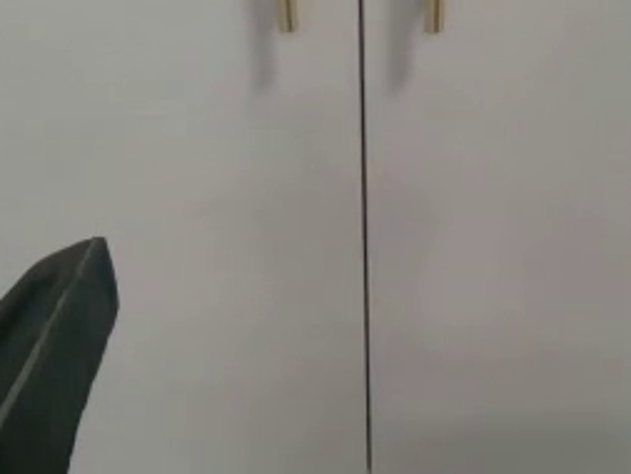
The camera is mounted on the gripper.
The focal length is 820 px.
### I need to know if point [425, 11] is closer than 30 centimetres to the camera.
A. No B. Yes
A

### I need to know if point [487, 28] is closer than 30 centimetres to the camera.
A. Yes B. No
B

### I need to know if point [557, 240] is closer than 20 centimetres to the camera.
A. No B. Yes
A

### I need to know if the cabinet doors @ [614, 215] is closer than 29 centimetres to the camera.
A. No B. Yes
A

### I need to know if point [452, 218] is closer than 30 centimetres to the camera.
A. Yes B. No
B

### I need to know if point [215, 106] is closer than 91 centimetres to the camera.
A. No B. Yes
B

